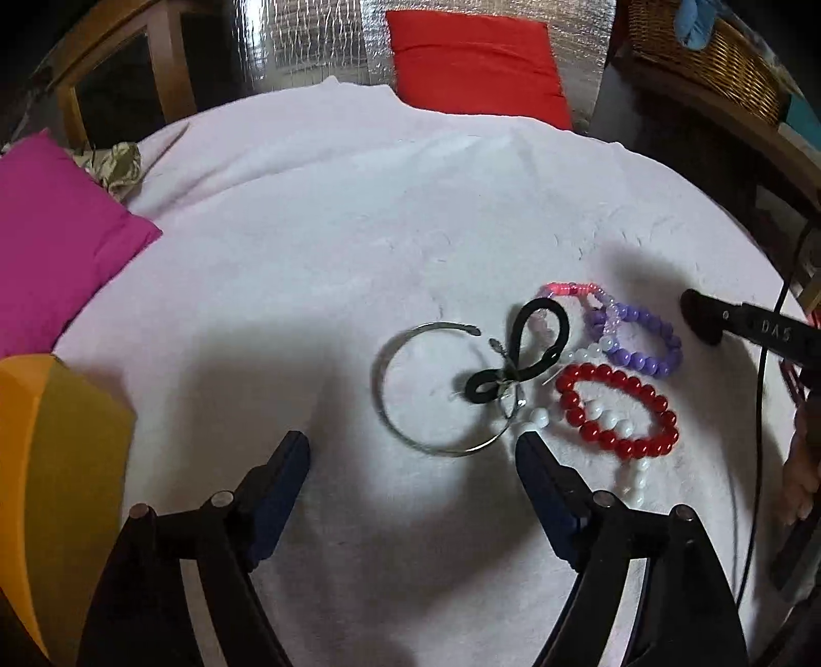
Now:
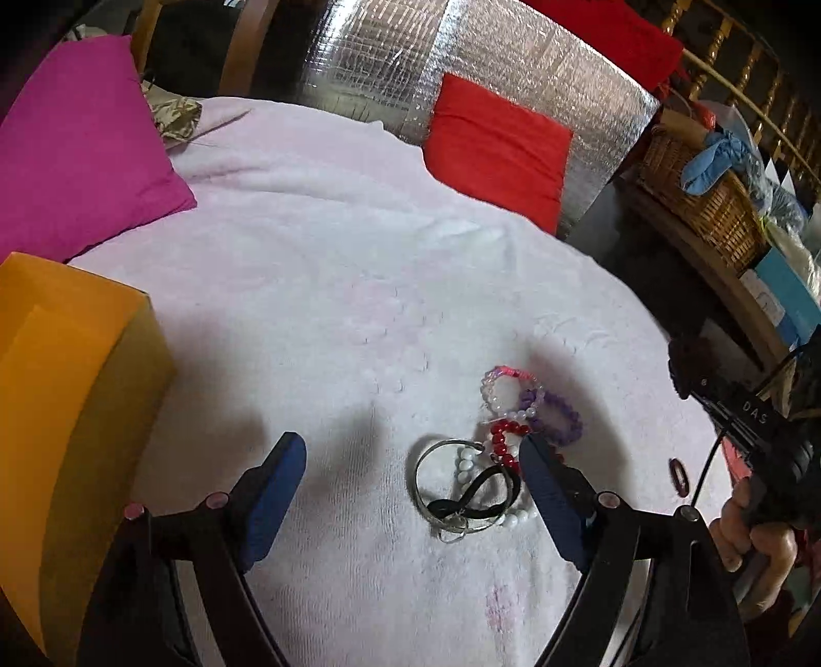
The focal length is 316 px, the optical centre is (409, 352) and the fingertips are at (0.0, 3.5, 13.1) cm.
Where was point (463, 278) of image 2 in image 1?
[478, 190]
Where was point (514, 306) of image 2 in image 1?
[548, 206]
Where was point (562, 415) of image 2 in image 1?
[649, 334]
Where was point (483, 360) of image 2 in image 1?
[525, 281]
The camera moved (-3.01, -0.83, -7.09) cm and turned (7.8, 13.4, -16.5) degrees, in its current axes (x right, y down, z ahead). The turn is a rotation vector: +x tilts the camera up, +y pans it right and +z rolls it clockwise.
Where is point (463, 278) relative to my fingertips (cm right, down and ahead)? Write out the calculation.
In image 1: (478, 190)
Lens distortion: too large to triangulate
Depth by eye ≈ 33.4 cm
Right of the camera ≈ 5.8 cm
Down from the camera ≈ -8.0 cm
From the fingertips = (right, down, depth) - fingertips = (5.8, -8.0, 33.4) - (0.0, 3.5, 13.1) = (5.8, -11.5, 20.3) cm
If I closed now, would that point be between the fingertips? no
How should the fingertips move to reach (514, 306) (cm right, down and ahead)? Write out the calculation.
In image 1: (548, 206)
Lens distortion: too large to triangulate
Depth by eye ≈ 33.5 cm
Right of the camera ≈ 11.6 cm
Down from the camera ≈ -5.2 cm
From the fingertips = (right, down, depth) - fingertips = (11.6, -5.2, 33.5) - (0.0, 3.5, 13.1) = (11.6, -8.7, 20.4) cm
If I closed now, would that point be between the fingertips? no
